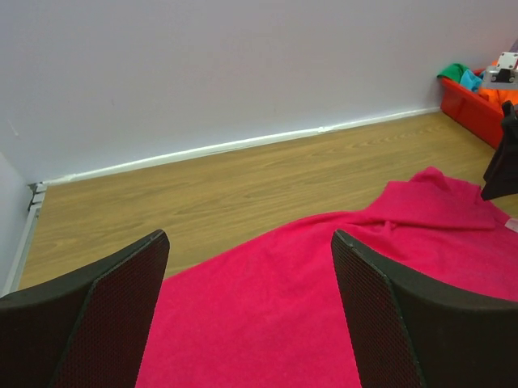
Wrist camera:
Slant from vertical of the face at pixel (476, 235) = 89 degrees
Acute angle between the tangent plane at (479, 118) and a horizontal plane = 80 degrees
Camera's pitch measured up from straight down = 46 degrees
